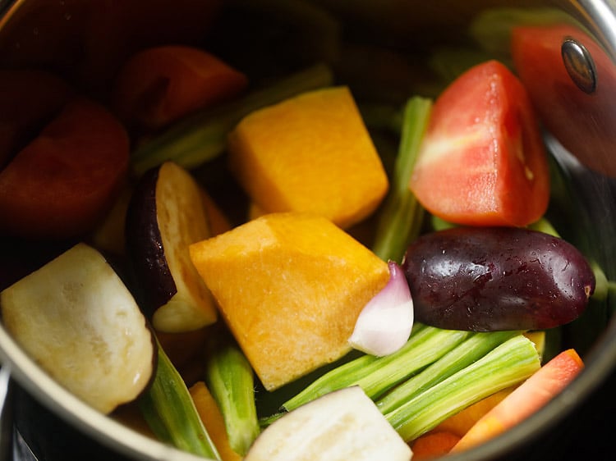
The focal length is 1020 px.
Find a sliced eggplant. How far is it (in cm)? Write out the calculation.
Position in the image: (168, 248)
Endpoints: (160, 165), (178, 330)
Apparent size = sqrt((178 - 160)**2 + (330 - 165)**2) = 166 px
Physical size ~ 4.4 cm
Depth = focal length * physical size / apparent size = 1020 * 4.4 / 166 = 27.0 cm
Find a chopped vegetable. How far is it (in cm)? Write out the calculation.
Position in the image: (220, 122)
Endpoints: (133, 168), (328, 68)
Apparent size = sqrt((328 - 133)**2 + (168 - 68)**2) = 219 px
Physical size ~ 6.5 cm
Depth = focal length * physical size / apparent size = 1020 * 6.5 / 219 = 30.3 cm
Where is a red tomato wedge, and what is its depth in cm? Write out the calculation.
Position in the image: (483, 152)
Endpoints: (483, 64), (483, 225)
Apparent size = 225 - 64 = 161 px
Physical size ~ 4.5 cm
Depth = focal length * physical size / apparent size = 1020 * 4.5 / 161 = 28.5 cm
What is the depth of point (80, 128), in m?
0.282
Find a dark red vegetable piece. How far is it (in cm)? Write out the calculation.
Position in the image: (496, 280)
Endpoints: (406, 275), (593, 283)
Apparent size = sqrt((593 - 406)**2 + (283 - 275)**2) = 187 px
Physical size ~ 4.8 cm
Depth = focal length * physical size / apparent size = 1020 * 4.8 / 187 = 26.2 cm
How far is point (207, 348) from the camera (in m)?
0.276
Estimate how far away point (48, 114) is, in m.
0.284
